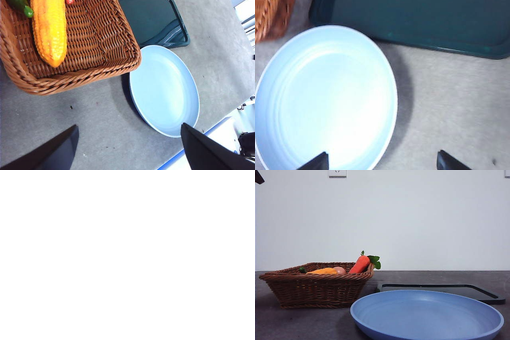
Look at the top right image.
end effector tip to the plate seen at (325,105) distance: 20.5 cm
